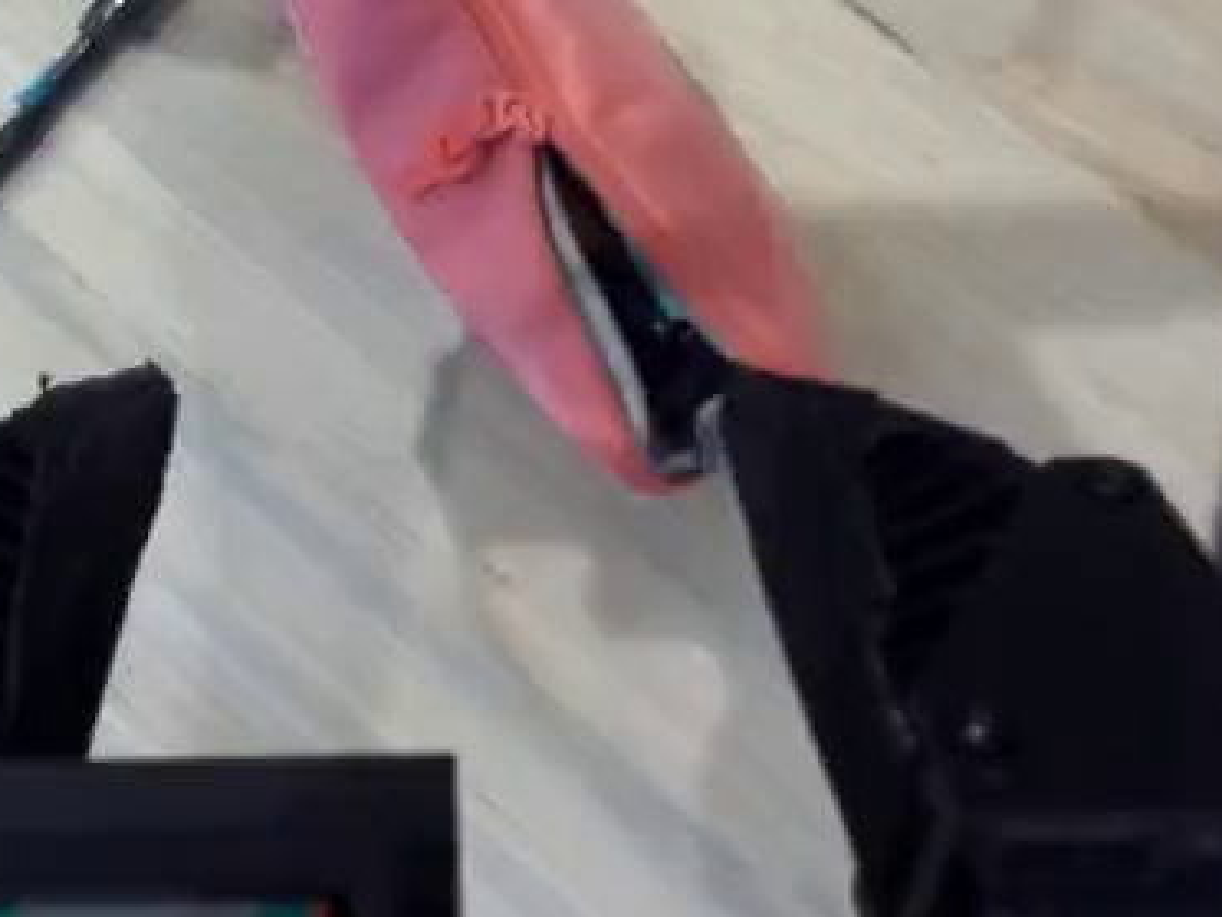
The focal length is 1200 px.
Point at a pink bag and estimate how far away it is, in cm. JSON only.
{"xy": [566, 179], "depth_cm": 30.2}
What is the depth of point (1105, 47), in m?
0.348
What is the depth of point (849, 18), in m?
0.364
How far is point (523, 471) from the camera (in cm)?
39.7
